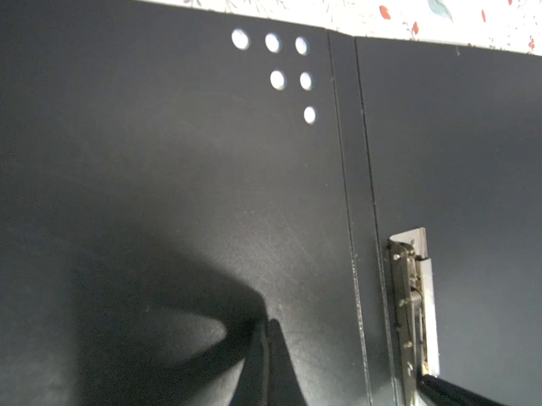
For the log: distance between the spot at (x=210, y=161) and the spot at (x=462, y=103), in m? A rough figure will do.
The real-world distance between the spot at (x=210, y=161) and the spot at (x=462, y=103) is approximately 0.18 m.

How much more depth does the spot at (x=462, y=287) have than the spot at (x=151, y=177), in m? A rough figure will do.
The difference in camera distance, the spot at (x=462, y=287) minus the spot at (x=151, y=177), is 0.07 m.

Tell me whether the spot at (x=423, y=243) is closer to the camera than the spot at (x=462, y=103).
Yep.

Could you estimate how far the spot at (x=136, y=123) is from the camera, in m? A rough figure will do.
Seen from the camera, the spot at (x=136, y=123) lies at a depth of 0.08 m.

